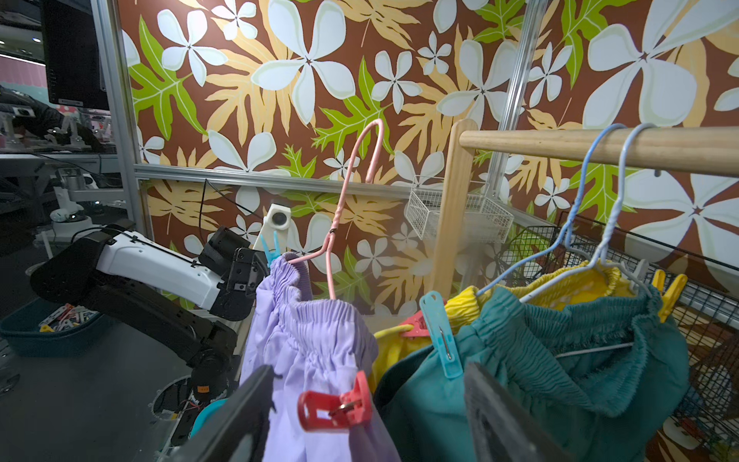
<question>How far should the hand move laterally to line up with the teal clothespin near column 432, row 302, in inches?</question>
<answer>right by 2 inches</answer>
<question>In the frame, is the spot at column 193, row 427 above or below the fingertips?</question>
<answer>below</answer>
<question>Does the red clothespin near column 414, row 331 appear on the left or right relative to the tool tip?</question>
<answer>right</answer>
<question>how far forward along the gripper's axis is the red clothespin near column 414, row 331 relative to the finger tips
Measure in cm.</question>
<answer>11 centimetres</answer>
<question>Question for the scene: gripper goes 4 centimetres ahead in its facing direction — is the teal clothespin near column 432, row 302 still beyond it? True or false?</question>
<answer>true</answer>
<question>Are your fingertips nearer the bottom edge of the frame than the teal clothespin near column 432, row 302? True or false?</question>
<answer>true</answer>
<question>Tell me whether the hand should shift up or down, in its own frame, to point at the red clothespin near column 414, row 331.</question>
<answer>down</answer>
